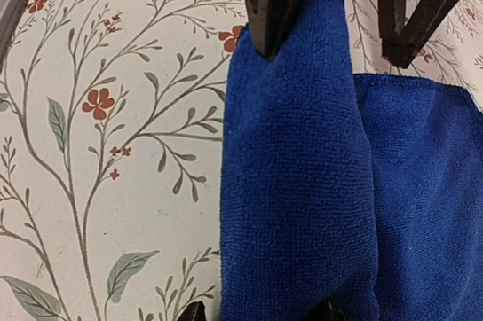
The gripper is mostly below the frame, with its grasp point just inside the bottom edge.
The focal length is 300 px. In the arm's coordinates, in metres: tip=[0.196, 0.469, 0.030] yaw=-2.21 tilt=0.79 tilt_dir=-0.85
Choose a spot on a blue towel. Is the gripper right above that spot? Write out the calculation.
Blue towel: pixel (364, 196)
Spot straight below the gripper: (260, 314)
Error right in the image ≈ 0.030 m
Error up in the image ≈ 0.037 m
Image right, in the arm's axes = (cos(yaw), sin(yaw)) = (cos(-2.21), sin(-2.21)) = (-0.597, -0.803)
Image up, in the arm's axes = (-sin(yaw), cos(yaw)) = (0.803, -0.597)
Move = error right × image right + error up × image up = 0.030 × (-0.597, -0.803) + 0.037 × (0.803, -0.597) = (0.012, -0.046) m
Goal = tip + move = (0.196, 0.469) + (0.012, -0.046) = (0.208, 0.423) m
Length of the move = √(0.012² + (-0.046)²) = 0.048 m
Lined up (within 0.02 m)? 0.048 ≥ 0.02, so no
